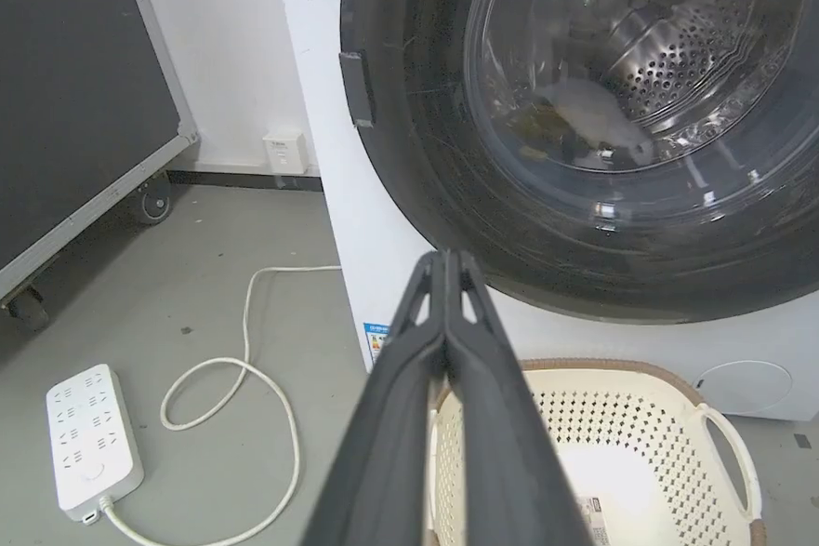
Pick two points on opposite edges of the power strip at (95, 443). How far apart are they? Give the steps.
Actual size ≈ 10.9 cm
Opposite edges: (52, 455), (132, 434)
Size in pixels = √((132 - 52)² + (455 - 434)²) = 83 px
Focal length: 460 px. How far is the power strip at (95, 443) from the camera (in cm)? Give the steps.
Depth = focal length · actual size / size in pixels = 460 · 10.9 / 83 = 60.4 cm
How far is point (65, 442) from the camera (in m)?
0.618
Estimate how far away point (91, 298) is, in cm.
91.3
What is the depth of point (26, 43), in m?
0.715
